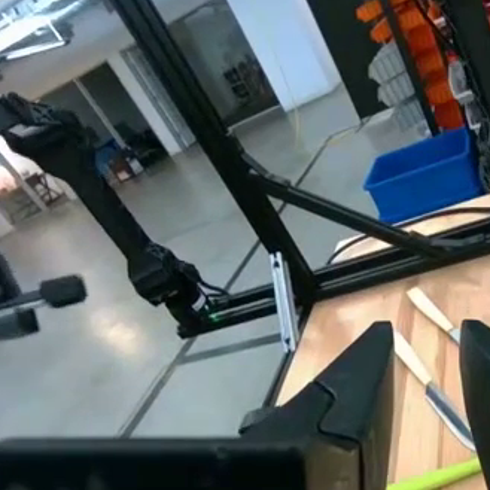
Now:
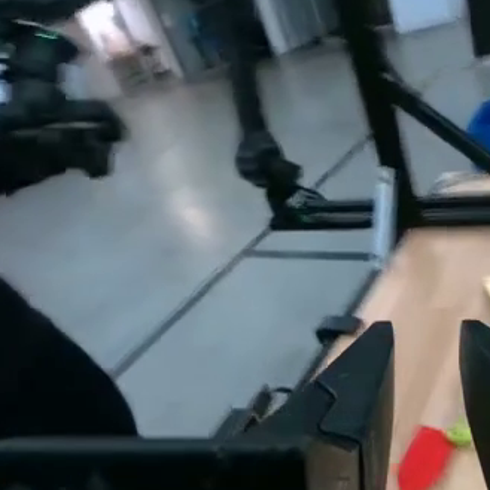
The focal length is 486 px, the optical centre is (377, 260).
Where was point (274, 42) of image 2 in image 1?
[165, 144]
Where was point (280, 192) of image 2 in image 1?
[186, 299]
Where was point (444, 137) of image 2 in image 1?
[320, 213]
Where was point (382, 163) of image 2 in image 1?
[268, 250]
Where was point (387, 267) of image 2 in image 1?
[298, 346]
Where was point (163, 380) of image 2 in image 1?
out of view
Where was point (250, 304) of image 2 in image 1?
[194, 412]
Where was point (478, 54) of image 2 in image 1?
[362, 116]
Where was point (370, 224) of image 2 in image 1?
[275, 308]
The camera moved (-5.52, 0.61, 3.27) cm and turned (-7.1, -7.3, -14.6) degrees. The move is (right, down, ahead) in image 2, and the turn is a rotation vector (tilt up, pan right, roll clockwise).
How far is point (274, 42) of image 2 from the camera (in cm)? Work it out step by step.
Same point in image 1: (165, 144)
Lens distortion: small
Without the rotation = (165, 144) rotated by (7.1, 7.3, 14.6) degrees = (270, 42)
Shift in x = 270 - 274 = -4 px, too small to triangulate
Estimated depth: about 519.3 cm
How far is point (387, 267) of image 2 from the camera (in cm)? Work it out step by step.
Same point in image 1: (298, 346)
Lens distortion: small
Without the rotation = (298, 346) rotated by (7.1, 7.3, 14.6) degrees = (350, 270)
Shift in x = 350 - 387 = -37 px
Pixels from centre = 350 - 377 = -27 px
Depth = (focal length * move right - pixels from centre * move ahead) / shift = (486 * (-5.52) - (-27) * 3.27) / (-37) = (-2682.72 - (-88.29)) / (-37) = -2594.43 / (-37) = 70.1 cm
